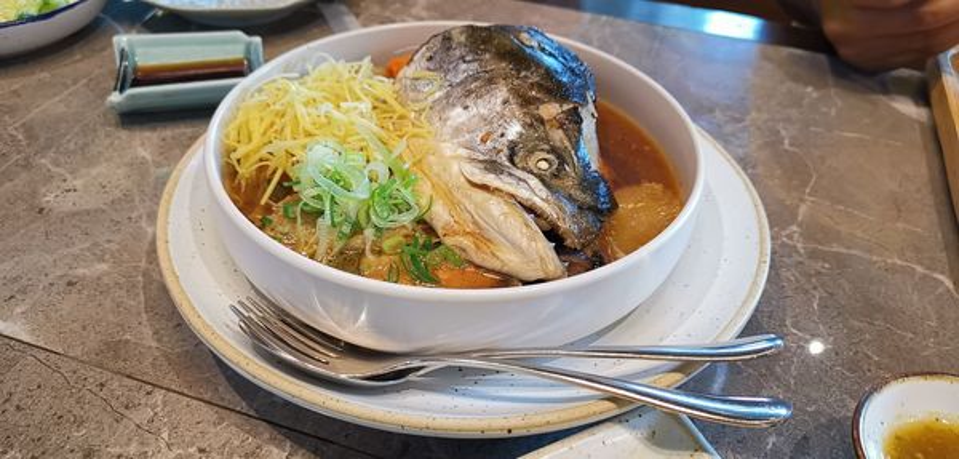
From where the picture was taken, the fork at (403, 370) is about 15 in away.
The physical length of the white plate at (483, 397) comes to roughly 9 in.
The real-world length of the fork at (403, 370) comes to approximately 8 in.
